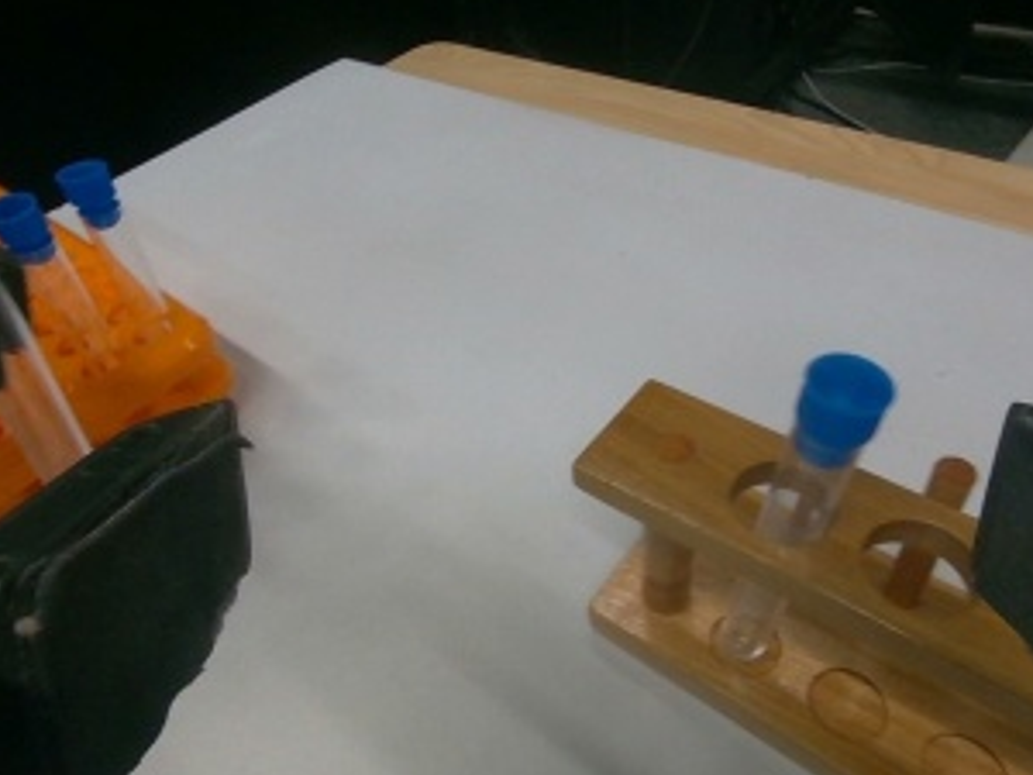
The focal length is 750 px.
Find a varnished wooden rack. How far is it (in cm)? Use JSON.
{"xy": [907, 697], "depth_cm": 19.8}
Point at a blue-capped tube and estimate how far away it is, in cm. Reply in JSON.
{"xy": [845, 397], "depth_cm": 13.6}
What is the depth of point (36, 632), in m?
0.054
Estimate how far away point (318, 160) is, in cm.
49.2
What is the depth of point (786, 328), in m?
0.325
